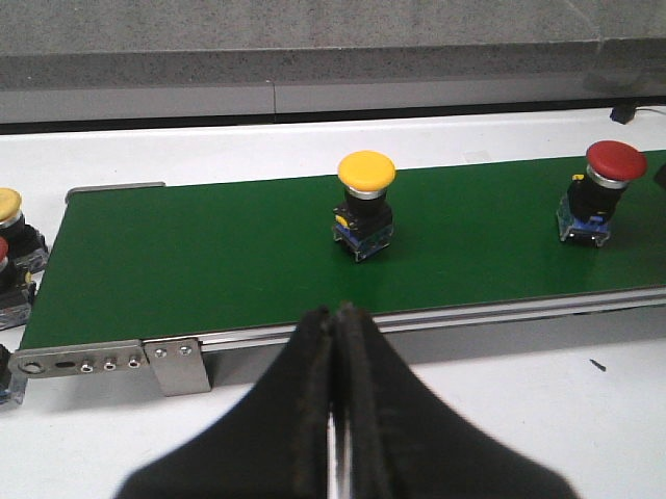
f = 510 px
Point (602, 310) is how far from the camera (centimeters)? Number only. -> 36.5
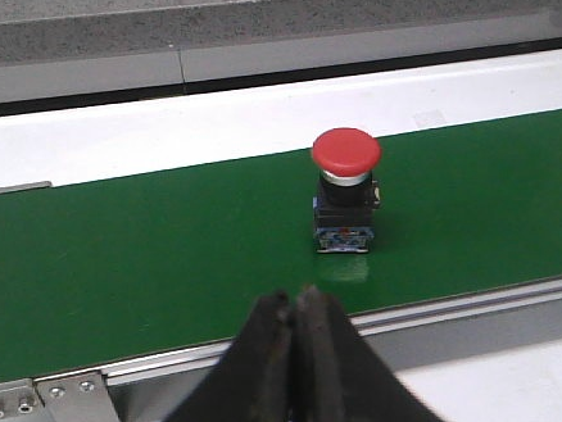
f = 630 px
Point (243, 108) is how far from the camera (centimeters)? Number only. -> 60.2
